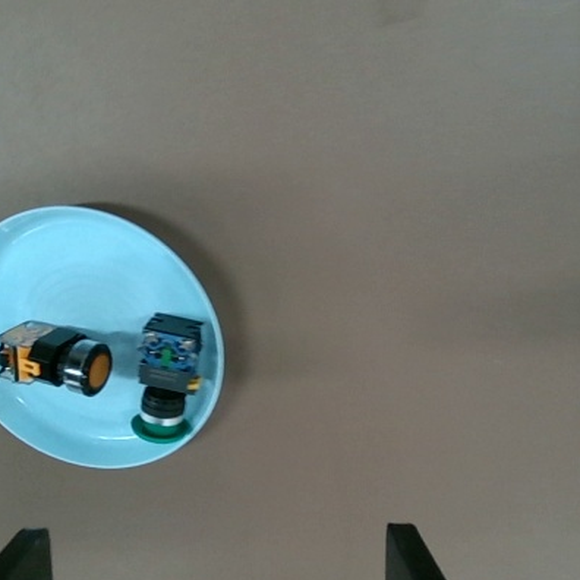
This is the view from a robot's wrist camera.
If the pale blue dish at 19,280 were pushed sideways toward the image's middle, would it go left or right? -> Right.
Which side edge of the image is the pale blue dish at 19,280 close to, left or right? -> Left.
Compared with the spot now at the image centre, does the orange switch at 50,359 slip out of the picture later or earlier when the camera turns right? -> Earlier.
